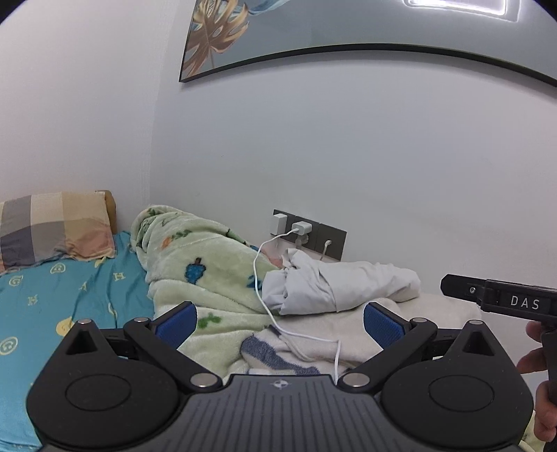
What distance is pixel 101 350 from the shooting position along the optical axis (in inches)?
2.49

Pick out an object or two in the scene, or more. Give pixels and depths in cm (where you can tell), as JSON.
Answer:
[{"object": "wall sockets", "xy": [310, 231], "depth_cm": 72.8}, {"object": "crumpled white garment", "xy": [334, 285], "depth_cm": 38.5}, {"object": "checked pillow", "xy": [52, 226]}, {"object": "green fleece blanket", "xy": [195, 264], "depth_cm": 55.2}, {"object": "white charging cable", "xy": [255, 273]}, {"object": "cream blanket", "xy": [334, 334], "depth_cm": 33.7}]

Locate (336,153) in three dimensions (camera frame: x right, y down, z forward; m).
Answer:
(0.143, -0.230, 0.633)

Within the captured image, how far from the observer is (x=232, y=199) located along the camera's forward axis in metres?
0.934

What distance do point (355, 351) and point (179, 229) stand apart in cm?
54.7

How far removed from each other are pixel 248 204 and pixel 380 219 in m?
0.463

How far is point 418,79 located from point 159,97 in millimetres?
1358

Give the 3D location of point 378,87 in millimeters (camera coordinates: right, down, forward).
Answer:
(236, -374, 513)

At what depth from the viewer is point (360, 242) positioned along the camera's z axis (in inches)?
25.08

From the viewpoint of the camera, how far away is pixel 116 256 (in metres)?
0.920

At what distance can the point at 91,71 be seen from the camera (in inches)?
34.57

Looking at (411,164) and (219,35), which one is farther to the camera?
(219,35)

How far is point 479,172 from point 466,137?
0.080 meters

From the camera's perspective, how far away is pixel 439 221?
0.495 m

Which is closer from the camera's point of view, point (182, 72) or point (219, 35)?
point (219, 35)

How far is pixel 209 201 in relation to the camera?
1.033 metres

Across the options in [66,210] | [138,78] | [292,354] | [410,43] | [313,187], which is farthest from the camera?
[138,78]

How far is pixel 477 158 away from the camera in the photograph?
0.405m
